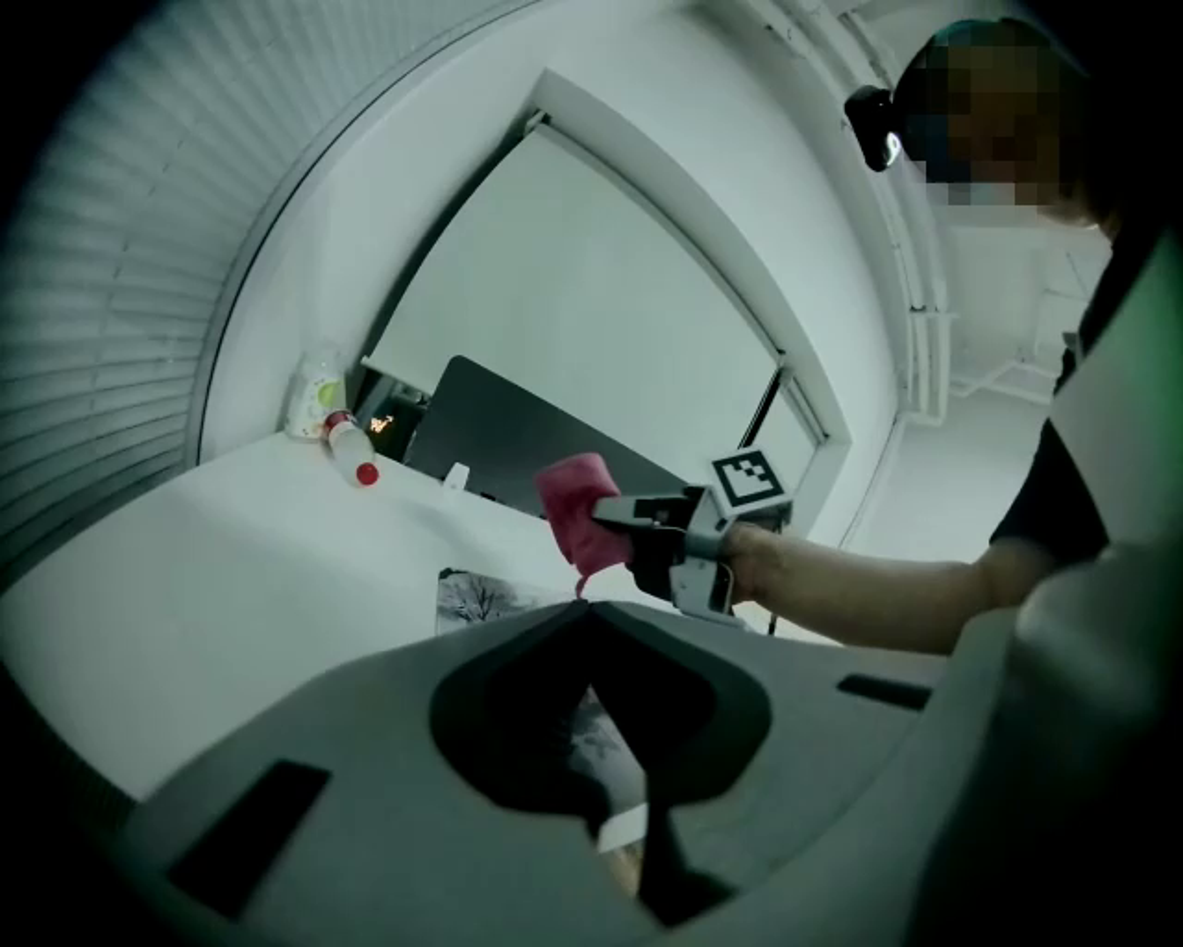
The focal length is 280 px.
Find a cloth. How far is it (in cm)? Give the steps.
Pixel: (577, 481)
Edges: (566, 459), (607, 566)
Apparent span = √((607 − 566)² + (566 − 459)²) = 115 px
Physical span ≈ 12.7 cm
Distance = focal length × physical span ÷ apparent span = 280 × 12.7 ÷ 115 = 30.9 cm
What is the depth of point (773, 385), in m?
1.23
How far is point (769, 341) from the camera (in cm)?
103.7
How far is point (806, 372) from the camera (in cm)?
111.9
